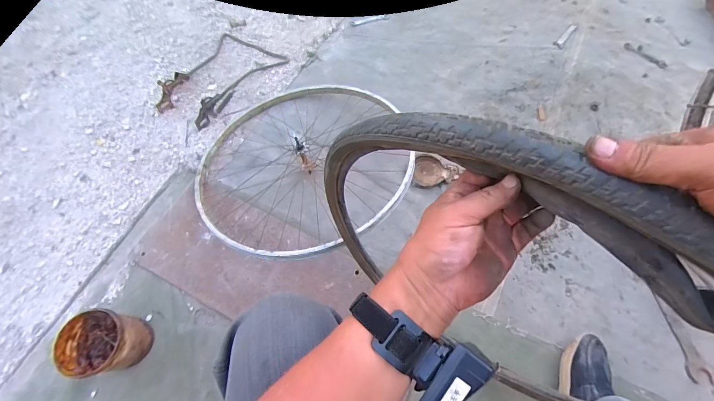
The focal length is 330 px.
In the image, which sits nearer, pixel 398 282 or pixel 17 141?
pixel 398 282

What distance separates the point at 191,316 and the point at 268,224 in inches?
10.83

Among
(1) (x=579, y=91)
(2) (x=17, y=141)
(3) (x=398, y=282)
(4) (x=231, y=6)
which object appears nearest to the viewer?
(3) (x=398, y=282)

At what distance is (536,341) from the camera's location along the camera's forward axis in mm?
757

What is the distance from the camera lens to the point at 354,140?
0.378 metres

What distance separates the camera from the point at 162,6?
45.52 inches

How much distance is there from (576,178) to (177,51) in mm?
1228

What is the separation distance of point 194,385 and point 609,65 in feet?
5.072

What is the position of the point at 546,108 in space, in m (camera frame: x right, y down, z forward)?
(0.595, -0.290, 1.032)

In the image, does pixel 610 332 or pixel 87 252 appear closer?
pixel 610 332

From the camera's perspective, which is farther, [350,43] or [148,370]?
[350,43]

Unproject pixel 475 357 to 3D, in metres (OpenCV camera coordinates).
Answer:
(0.090, 0.120, 0.249)

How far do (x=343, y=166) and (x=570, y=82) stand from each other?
39.50 inches

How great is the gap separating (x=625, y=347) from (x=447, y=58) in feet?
3.128

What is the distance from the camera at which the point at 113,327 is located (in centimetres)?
65.1

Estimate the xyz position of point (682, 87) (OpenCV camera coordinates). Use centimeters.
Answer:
(108.0, -37.5, 108.7)

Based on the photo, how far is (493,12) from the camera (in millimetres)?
1234

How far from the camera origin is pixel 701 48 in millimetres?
1178

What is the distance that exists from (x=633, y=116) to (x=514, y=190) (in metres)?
1.144

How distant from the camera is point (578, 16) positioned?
123.0 cm

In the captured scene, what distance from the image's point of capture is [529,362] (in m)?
0.745

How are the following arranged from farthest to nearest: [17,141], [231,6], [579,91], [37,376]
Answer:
[231,6]
[579,91]
[17,141]
[37,376]

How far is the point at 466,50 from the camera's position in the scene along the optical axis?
1.132m
